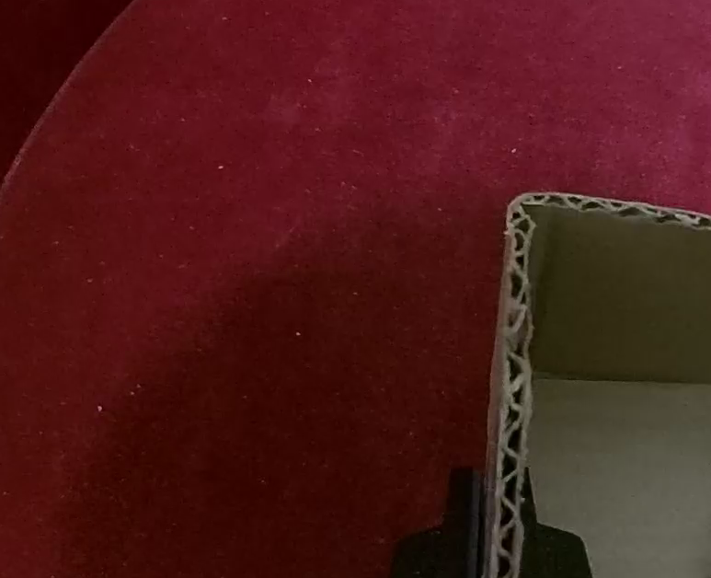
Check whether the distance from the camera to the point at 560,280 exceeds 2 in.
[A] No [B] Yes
[B]
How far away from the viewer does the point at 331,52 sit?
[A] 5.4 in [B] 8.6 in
[B]
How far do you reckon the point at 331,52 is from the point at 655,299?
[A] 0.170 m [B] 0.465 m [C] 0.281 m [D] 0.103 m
[A]
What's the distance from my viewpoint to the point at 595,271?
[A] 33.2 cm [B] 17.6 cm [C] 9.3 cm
[C]
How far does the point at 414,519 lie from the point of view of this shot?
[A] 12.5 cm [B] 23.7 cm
[A]
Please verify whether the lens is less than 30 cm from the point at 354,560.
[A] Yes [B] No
[A]
